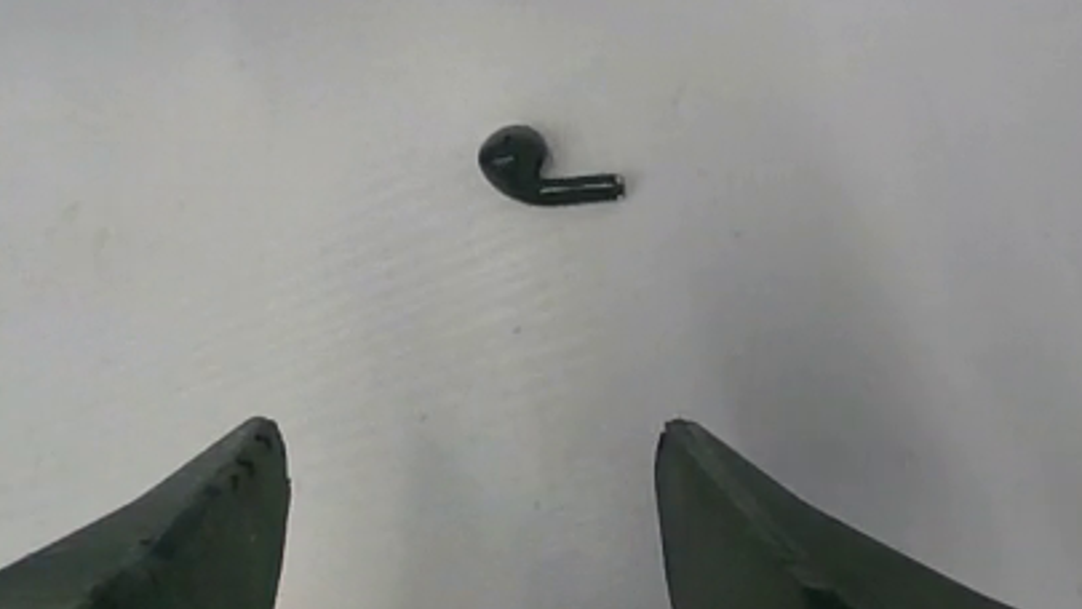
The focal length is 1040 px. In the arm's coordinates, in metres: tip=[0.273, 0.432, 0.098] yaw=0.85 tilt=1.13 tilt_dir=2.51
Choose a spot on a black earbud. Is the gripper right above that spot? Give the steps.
Black earbud: pixel (516, 153)
Going straight down, the gripper lands at: (542, 485)
Gap right in the image: about -0.003 m
Gap up in the image: about 0.073 m
Image right, in the arm's axes = (cos(yaw), sin(yaw)) = (cos(0.85), sin(0.85)) = (0.660, 0.751)
Image up, in the arm's axes = (-sin(yaw), cos(yaw)) = (-0.751, 0.660)
Move = gap right * image right + gap up * image up = -0.003 * (0.660, 0.751) + 0.073 * (-0.751, 0.660) = (-0.057, 0.046) m
New position = tip + move = (0.273, 0.432) + (-0.057, 0.046) = (0.216, 0.478) m
Distance to move = sqrt((-0.057)^2 + 0.046^2) = 0.073 m
Lined up (within 0.02 m)? 0.073 >= 0.02, so no
